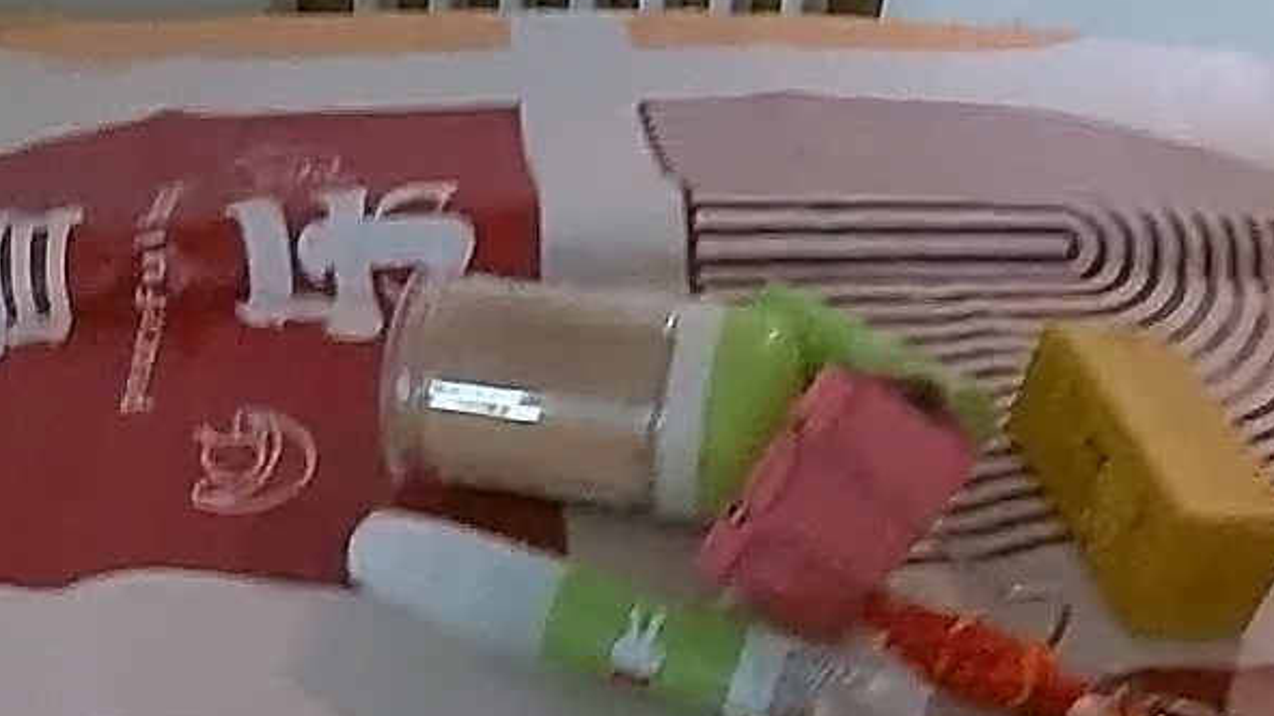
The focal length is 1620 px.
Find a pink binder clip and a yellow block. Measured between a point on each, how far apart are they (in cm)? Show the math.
Pink binder clip: at (826, 492), depth: about 30.1 cm
Yellow block: at (1160, 482), depth: about 31.3 cm
Gap across the image: about 6.5 cm
Depth gap = 31.3 - 30.1 = 1.2 cm
Straight-line distance = sqrt(gap across the image^2 + depth gap^2) = sqrt(6.5^2 + 1.2^2) = 6.6 cm
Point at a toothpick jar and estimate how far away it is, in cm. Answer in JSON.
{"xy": [546, 406], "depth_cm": 31.1}
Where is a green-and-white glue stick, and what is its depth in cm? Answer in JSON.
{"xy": [589, 622], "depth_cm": 28.6}
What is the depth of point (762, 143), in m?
0.464
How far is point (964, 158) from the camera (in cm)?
46.6
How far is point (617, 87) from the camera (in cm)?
48.4
